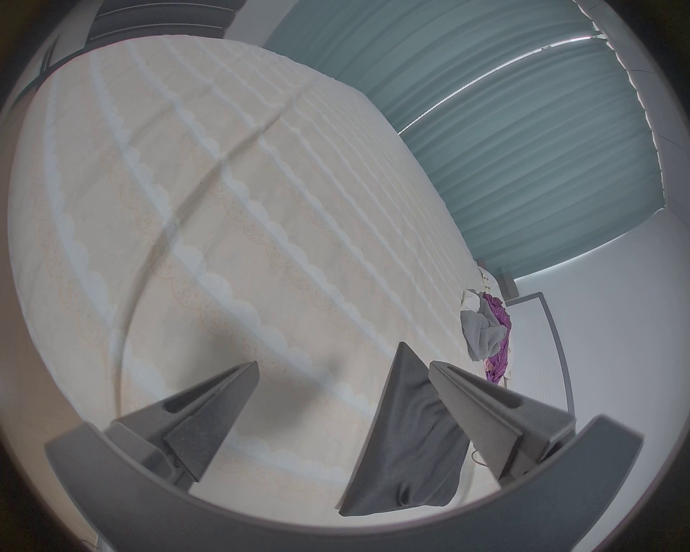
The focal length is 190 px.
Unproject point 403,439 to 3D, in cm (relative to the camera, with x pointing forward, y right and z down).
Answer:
(17.3, 7.0, 19.6)

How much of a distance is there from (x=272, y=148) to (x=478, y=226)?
1.711 metres

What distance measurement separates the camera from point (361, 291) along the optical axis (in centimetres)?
22.7

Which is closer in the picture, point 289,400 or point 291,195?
point 289,400

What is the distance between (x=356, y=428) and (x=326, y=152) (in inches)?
15.24

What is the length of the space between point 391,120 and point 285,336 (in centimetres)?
163.5

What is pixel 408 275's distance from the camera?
329 millimetres

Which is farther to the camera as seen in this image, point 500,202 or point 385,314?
point 500,202

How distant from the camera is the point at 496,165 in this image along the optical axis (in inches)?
39.71

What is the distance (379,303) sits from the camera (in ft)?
0.804

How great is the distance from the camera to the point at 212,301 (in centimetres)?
11.5

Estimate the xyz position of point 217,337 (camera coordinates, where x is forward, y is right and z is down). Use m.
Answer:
(0.110, -0.087, 0.042)

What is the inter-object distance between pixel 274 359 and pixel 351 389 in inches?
3.42

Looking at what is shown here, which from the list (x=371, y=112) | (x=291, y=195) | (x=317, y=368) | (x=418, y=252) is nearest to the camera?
(x=317, y=368)

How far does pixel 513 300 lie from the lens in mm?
1270

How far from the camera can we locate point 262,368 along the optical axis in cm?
12.3

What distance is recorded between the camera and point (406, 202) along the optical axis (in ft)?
1.565

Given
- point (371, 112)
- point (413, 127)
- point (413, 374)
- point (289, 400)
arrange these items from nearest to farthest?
point (289, 400) → point (413, 374) → point (371, 112) → point (413, 127)

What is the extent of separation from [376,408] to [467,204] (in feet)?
5.396

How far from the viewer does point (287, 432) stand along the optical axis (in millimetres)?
114

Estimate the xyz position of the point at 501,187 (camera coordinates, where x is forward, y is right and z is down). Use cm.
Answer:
(108.5, 120.6, -68.7)

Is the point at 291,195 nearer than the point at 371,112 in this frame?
Yes

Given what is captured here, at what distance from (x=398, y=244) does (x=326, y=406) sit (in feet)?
0.941
